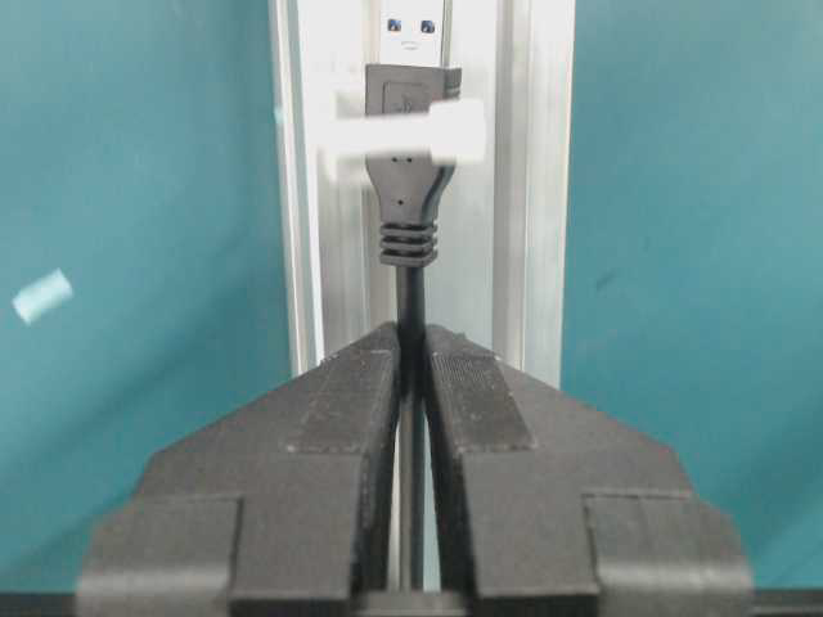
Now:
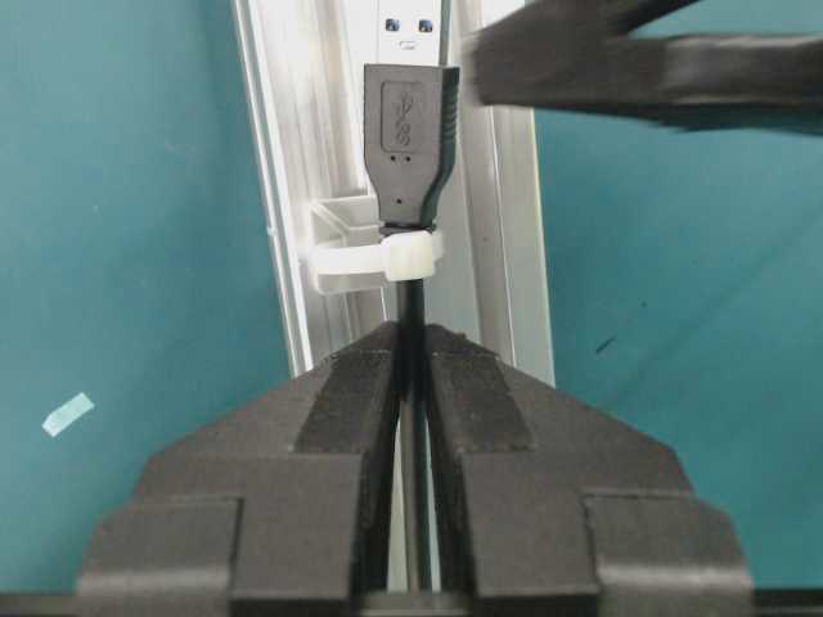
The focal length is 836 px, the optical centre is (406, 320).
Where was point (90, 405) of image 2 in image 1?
[67, 288]
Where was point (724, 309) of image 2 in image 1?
[725, 259]
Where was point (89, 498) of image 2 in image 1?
[58, 390]
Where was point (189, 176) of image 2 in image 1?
[198, 50]
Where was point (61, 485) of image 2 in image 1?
[29, 373]
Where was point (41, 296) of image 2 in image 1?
[25, 163]
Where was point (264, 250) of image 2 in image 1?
[270, 141]
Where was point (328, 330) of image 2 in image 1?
[339, 228]
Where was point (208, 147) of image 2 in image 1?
[222, 20]
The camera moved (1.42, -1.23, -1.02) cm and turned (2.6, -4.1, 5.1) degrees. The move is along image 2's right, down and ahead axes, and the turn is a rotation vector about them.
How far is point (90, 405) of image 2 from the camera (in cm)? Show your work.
Match in image 1: (67, 288)
Lens distortion: small
With the camera's turn undone = (67, 288) rotated by (-2.6, 4.1, -5.1) degrees = (135, 353)
Shift in y = 353 − 405 = -52 px
Pixels from centre = 353 − 320 = 33 px
Depth = (focal length × move down − pixels from centre × move ahead) ÷ shift = (836 × (-1.23) − 33 × (-1.02)) ÷ (-52) = (-1028.28 − (-33.66)) ÷ (-52) = -994.62 ÷ (-52) = 19.1 cm
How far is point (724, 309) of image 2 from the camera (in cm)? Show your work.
Match in image 1: (725, 259)
Lens distortion: small
With the camera's turn undone = (725, 259) rotated by (-2.6, 4.1, -5.1) degrees = (789, 264)
Shift in x = 789 − 724 = 65 px
Pixels from centre = 789 − 406 = 383 px
Depth = (focal length × move right − pixels from centre × move ahead) ÷ shift = (836 × 1.42 − 383 × (-1.02)) ÷ 65 = (1187.12 − (-390.66)) ÷ 65 = 1577.78 ÷ 65 = 24.3 cm
